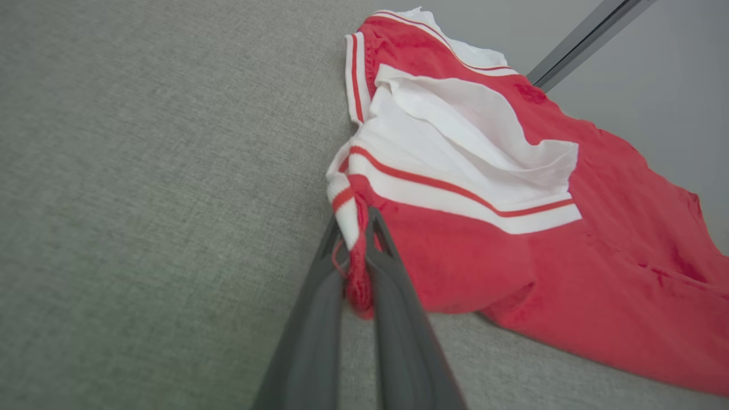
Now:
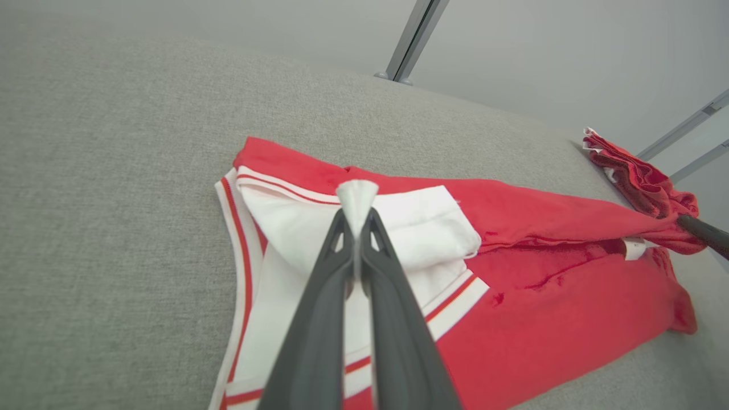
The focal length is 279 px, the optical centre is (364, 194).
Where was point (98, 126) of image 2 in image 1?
[254, 46]
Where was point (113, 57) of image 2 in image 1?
out of view
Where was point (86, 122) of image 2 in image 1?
[243, 37]
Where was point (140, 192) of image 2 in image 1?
[281, 133]
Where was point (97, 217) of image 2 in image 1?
[231, 146]
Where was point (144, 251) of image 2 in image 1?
[272, 206]
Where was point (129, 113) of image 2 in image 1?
[286, 43]
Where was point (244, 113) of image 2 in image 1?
hidden
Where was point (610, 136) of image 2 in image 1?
out of view
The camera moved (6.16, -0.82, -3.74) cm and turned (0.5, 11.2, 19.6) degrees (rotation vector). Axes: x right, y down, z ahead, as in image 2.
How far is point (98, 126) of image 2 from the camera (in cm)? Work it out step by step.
Match in image 1: (254, 46)
Lens distortion: too large to triangulate
Estimated depth ≈ 18.7 cm
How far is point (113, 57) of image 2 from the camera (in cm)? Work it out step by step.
Match in image 1: out of view, so can't triangulate
Estimated depth ≈ 24.1 cm
